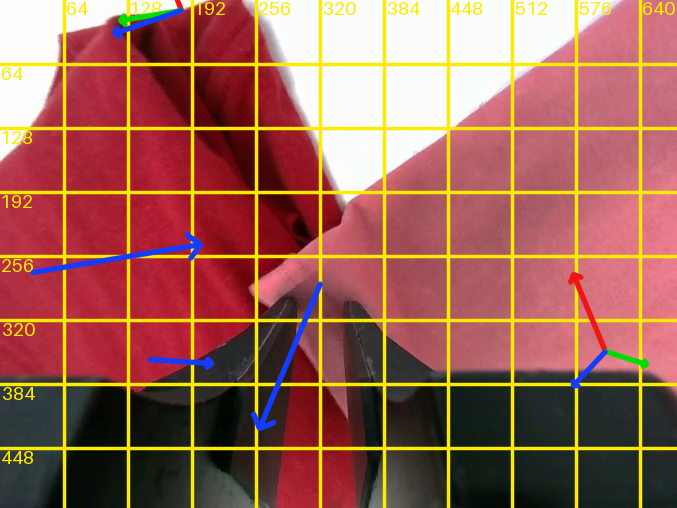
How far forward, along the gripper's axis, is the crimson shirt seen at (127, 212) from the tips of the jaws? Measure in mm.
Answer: 26 millimeters
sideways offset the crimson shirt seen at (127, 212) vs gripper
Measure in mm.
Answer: 70 millimeters left
